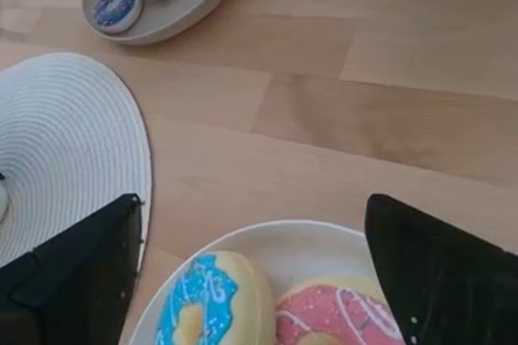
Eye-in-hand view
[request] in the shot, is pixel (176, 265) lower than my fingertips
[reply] yes
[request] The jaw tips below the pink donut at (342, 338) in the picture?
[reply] no
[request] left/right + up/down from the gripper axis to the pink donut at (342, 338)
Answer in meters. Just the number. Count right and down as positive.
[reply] (+0.042, +0.095)
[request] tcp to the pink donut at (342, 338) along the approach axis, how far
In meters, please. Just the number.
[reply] 0.056
